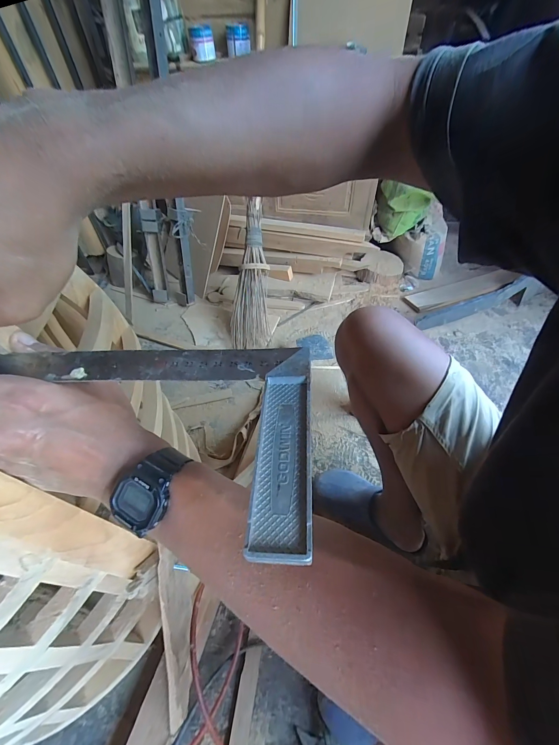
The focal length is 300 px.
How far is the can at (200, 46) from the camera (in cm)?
93.0
